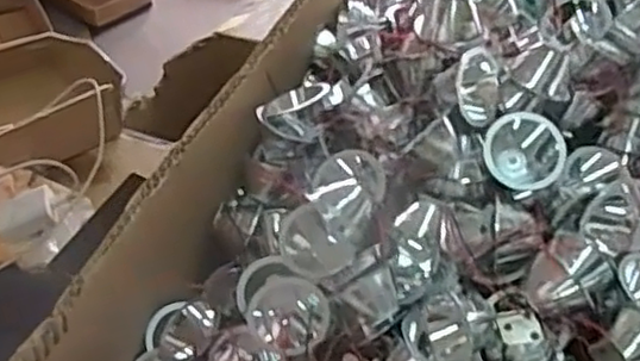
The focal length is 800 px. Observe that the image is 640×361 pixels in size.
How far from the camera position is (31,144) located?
33.38 inches

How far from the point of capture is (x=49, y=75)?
3.223 feet

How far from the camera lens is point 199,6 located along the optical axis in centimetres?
213.2

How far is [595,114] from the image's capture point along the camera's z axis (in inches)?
20.32

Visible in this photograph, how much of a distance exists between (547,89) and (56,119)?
0.569 meters

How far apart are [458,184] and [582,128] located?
104mm

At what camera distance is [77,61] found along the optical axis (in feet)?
3.231

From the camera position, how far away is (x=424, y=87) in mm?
482

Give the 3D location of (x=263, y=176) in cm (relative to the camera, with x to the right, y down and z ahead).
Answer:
(-3.7, -0.2, 49.9)

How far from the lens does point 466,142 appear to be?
467 millimetres

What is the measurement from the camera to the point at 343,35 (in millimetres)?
547

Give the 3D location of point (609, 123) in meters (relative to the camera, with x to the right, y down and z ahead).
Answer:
(0.175, -0.035, 0.511)

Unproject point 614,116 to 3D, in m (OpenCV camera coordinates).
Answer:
(0.178, -0.039, 0.512)

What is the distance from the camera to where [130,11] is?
1922 mm
